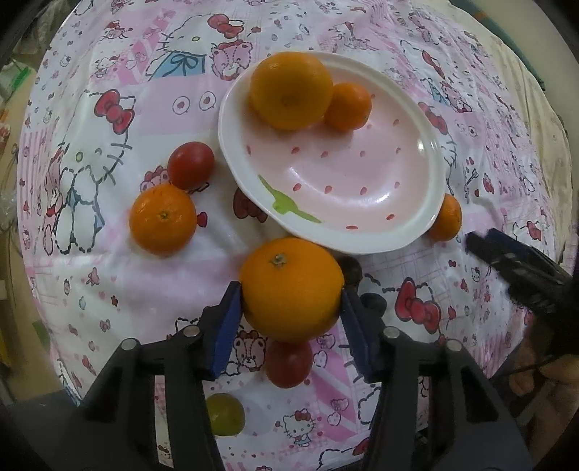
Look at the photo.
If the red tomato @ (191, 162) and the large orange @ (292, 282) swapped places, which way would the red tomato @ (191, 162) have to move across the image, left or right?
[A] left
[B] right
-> [B]
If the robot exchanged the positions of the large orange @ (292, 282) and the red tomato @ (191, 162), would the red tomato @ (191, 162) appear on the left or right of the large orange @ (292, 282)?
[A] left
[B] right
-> [B]
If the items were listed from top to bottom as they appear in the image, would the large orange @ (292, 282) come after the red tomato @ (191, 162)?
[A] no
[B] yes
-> [B]
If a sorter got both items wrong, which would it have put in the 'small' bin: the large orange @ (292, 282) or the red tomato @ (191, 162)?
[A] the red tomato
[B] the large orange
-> [B]
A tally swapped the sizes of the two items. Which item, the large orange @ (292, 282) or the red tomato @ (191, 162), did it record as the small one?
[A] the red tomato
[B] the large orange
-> [B]
